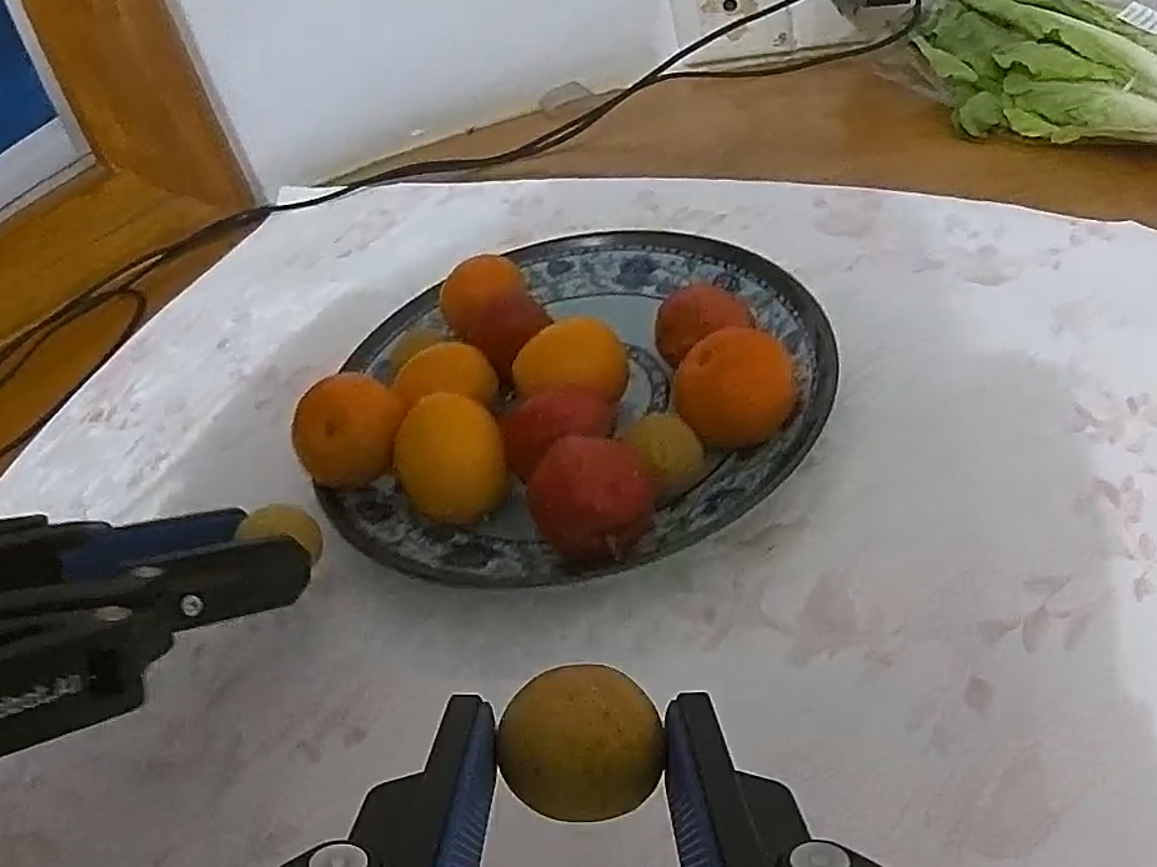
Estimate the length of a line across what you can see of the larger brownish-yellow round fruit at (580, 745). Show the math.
True size ≈ 2.5 cm
Endpoints: (580, 665), (580, 822)
Size in pixels = 822 − 665 = 157 px
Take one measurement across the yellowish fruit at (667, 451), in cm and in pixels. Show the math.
True size ≈ 2.3 cm
Endpoints: (646, 415), (690, 488)
Size in pixels = √((690 − 646)² + (488 − 415)²) = 85 px
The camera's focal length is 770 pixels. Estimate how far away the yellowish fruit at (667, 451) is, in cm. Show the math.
Depth = focal length × true size ÷ size in pixels = 770 × 2.3 ÷ 85 = 20.8 cm
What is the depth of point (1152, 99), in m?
0.297
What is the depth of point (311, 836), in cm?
17.7
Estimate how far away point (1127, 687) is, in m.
0.153
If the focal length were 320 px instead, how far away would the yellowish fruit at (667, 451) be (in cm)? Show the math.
Depth = focal length × true size ÷ size in pixels = 320 × 2.3 ÷ 85 = 8.7 cm
